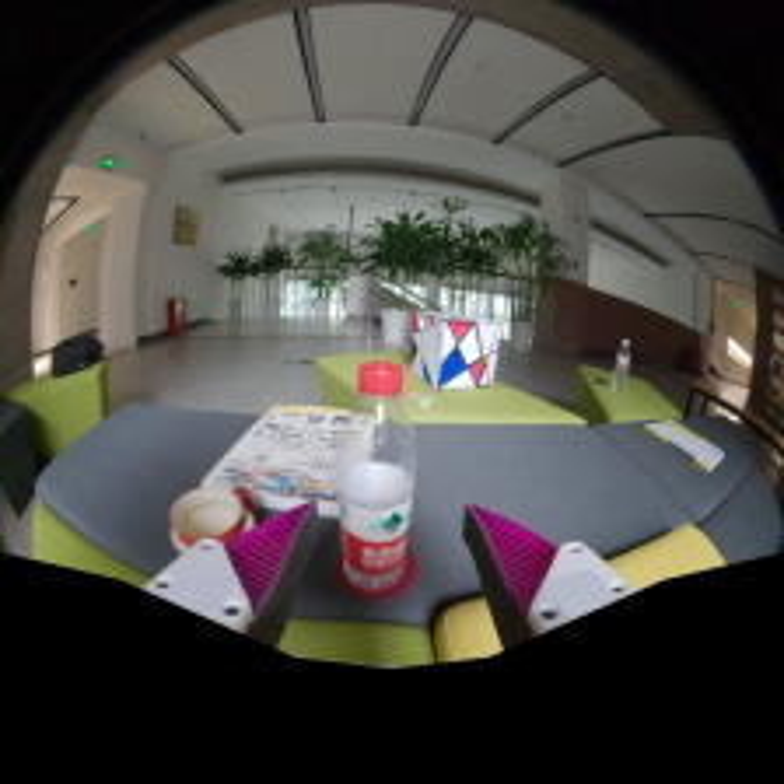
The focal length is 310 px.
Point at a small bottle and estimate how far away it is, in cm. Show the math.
Location: (376, 491)
Edge pixels: (341, 479), (414, 479)
Size in the image = 414 - 341 = 73 px
True size ≈ 5.6 cm
Depth = focal length × true size / size in the image = 310 × 5.6 / 73 = 23.8 cm
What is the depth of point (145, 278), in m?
3.09
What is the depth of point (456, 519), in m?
0.39
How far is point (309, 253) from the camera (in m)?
5.42
